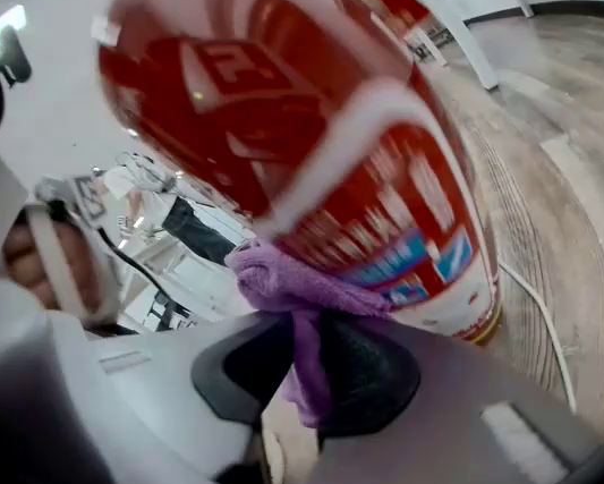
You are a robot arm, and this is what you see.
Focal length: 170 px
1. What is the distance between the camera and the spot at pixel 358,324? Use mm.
83 mm
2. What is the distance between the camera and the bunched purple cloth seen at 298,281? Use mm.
95 mm
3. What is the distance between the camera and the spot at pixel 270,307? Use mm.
99 mm
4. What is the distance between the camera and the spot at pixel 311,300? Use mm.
98 mm
